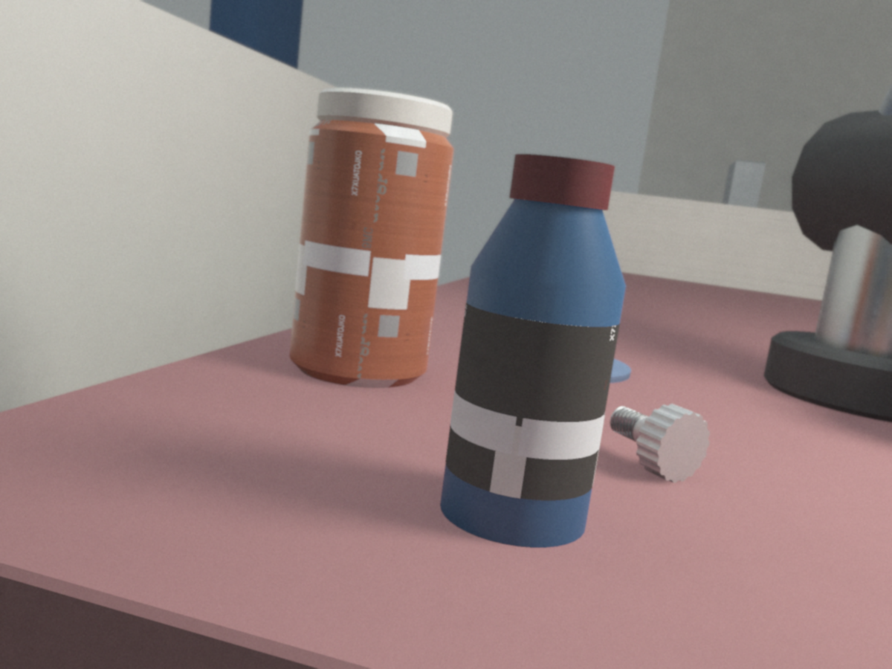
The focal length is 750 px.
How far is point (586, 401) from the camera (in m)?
0.219
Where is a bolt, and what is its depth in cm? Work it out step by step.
Location: (665, 439)
Endpoints: (613, 412), (704, 458)
Span in pixels = √((704 - 613)² + (458 - 412)²) = 102 px
Physical span ≈ 4.0 cm
Distance = focal length × physical span / span in pixels = 750 × 4.0 / 102 = 29.4 cm
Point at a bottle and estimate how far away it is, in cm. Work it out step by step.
Location: (536, 360)
Endpoints: (509, 545), (565, 156)
Span in pixels = √((565 - 509)² + (545 - 156)²) = 393 px
Physical span ≈ 11.4 cm
Distance = focal length × physical span / span in pixels = 750 × 11.4 / 393 = 21.8 cm
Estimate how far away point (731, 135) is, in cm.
459.0
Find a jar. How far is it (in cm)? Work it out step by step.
Location: (371, 237)
Endpoints: (356, 386), (386, 91)
Span in pixels = √((386 - 356)² + (386 - 91)²) = 297 px
Physical span ≈ 14.2 cm
Distance = focal length × physical span / span in pixels = 750 × 14.2 / 297 = 35.9 cm
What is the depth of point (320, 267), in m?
0.368
